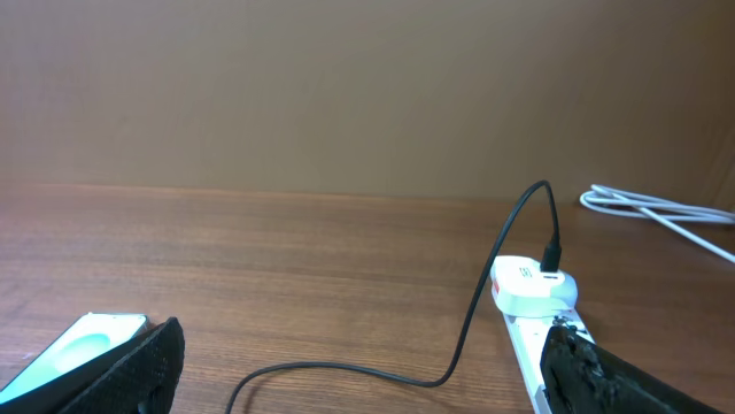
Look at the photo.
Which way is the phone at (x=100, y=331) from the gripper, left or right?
Left.

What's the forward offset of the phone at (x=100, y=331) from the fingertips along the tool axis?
About 0.186 m.

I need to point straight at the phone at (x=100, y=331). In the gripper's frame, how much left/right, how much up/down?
Left 0.242 m; down 0.173 m.

